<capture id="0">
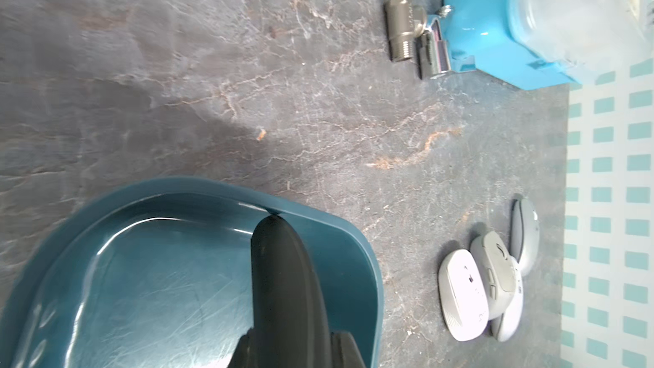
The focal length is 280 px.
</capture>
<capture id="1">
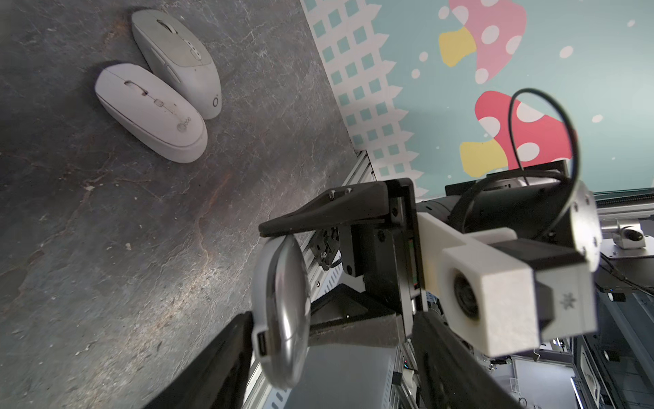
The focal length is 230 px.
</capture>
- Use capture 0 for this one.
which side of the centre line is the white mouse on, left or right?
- right
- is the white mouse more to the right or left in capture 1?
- left
